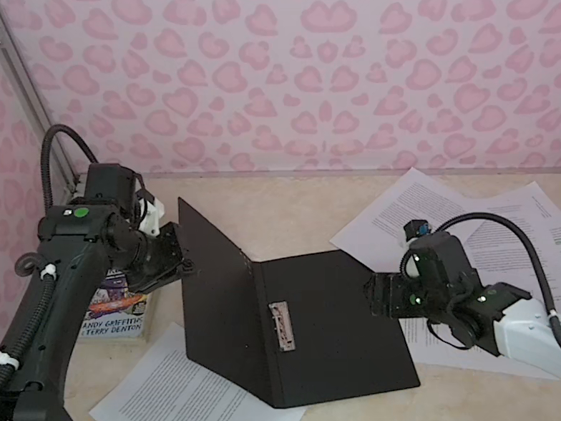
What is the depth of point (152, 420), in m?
0.878
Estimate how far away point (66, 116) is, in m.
1.143
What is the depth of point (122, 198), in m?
0.681
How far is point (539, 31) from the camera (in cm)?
101.1
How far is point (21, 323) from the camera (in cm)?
48.6
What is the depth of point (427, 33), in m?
1.010
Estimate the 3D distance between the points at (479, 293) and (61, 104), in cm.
91.2
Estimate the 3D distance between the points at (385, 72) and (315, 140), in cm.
22.0
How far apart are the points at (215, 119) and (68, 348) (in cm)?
73.5
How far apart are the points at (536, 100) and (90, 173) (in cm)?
90.6
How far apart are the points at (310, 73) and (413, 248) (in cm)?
51.5
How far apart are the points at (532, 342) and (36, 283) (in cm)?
51.6
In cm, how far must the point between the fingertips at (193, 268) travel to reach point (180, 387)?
22.7
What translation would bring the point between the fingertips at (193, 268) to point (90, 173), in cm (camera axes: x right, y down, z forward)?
-9.4, -13.3, -17.1
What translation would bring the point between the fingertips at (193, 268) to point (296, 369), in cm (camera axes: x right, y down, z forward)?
16.0, 18.0, 8.8
